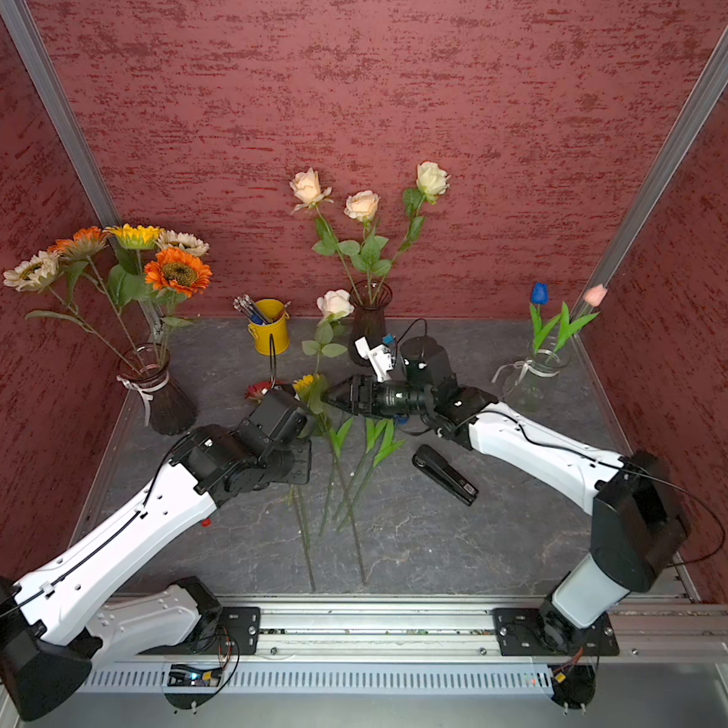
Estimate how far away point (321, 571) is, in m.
0.822
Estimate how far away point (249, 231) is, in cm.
105.0
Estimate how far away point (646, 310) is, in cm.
99.6
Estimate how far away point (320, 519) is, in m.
0.887
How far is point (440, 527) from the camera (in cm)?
87.7
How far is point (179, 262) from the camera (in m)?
0.738
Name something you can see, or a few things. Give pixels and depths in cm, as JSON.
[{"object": "blue tulip in vase", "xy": [539, 291], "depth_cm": 88.3}, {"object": "orange gerbera flower", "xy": [87, 242], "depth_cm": 74.6}, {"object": "cream gerbera flower", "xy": [169, 238], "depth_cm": 79.8}, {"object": "pink tulip", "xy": [569, 325], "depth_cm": 92.0}, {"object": "clear glass vase with ribbon", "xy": [532, 372], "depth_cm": 95.4}, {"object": "black stapler", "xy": [426, 458], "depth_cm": 91.9}]
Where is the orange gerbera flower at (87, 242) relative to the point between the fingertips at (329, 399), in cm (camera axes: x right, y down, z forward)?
-41.0, -27.0, -3.6
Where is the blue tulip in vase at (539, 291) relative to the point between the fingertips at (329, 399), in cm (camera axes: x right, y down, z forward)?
41.9, -20.8, 10.0
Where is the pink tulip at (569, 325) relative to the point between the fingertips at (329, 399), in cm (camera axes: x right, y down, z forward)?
49.9, -14.3, 13.7
